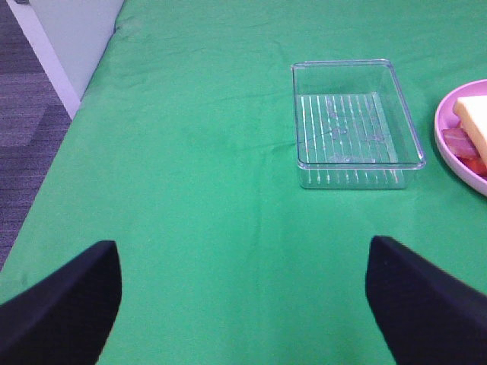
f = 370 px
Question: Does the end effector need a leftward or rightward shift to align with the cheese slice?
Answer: right

